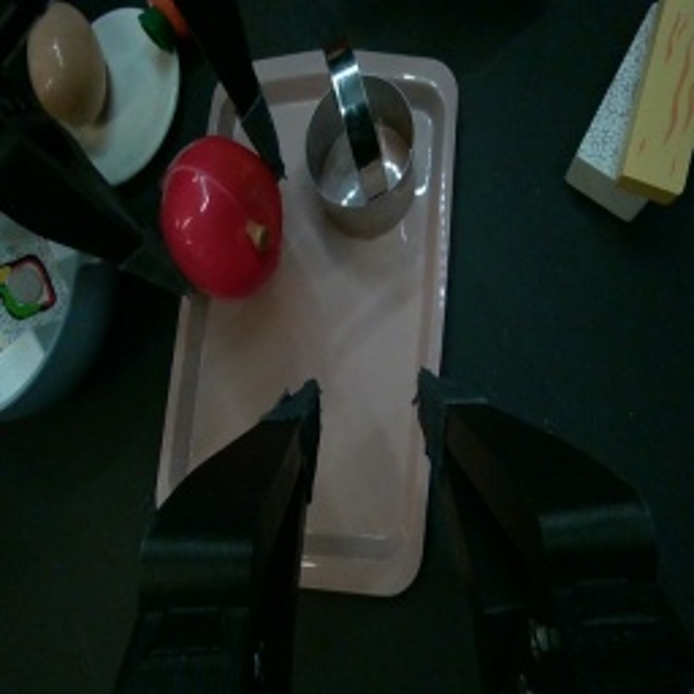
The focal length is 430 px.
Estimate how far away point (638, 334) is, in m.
0.21
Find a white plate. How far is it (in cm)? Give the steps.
Pixel: (359, 318)
Edge pixels: (181, 304), (440, 330)
Apparent size = √((440 - 181)² + (330 - 304)²) = 260 px
Real size ≈ 15.8 cm
Depth = focal length · real size / apparent size = 430 · 15.8 / 260 = 26.1 cm
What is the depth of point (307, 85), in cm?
27.6
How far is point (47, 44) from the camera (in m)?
0.27
